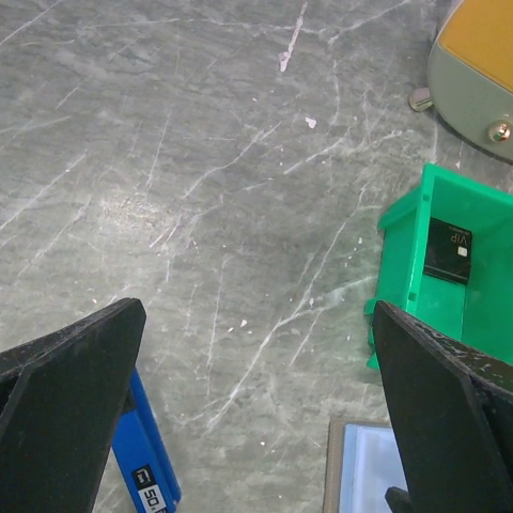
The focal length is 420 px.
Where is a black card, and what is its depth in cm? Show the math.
Position in the image: (449, 241)
Edge pixels: (446, 279), (452, 224)
Apparent size = √((452 − 446)² + (279 − 224)²) = 55 px
Real size ≈ 6.1 cm
Depth = focal length × real size ÷ apparent size = 420 × 6.1 ÷ 55 = 46.6 cm
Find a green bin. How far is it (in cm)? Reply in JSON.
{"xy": [484, 314], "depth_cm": 40.0}
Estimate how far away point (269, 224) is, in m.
0.402
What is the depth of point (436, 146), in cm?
47.8
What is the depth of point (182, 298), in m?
0.364
